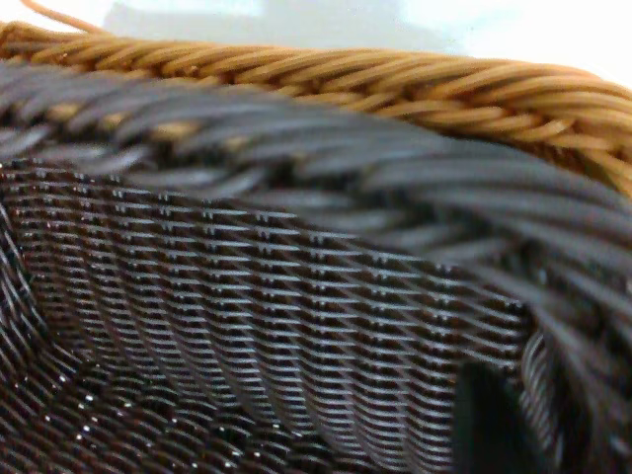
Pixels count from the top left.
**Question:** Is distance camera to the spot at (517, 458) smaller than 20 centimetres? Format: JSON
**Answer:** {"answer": true}

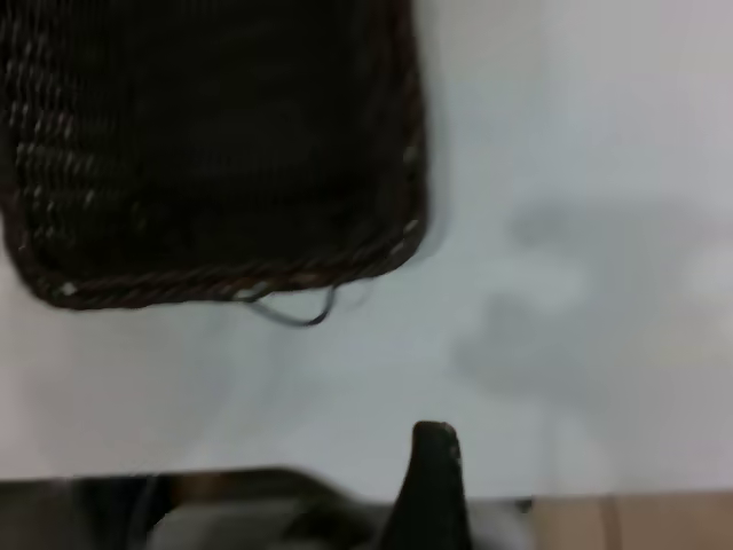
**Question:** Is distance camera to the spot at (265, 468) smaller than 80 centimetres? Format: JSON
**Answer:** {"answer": true}

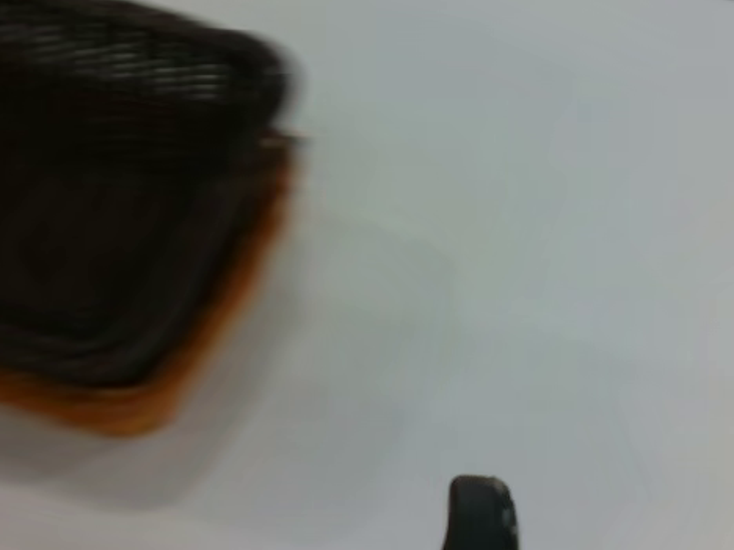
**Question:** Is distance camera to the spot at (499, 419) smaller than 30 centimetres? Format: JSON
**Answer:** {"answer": false}

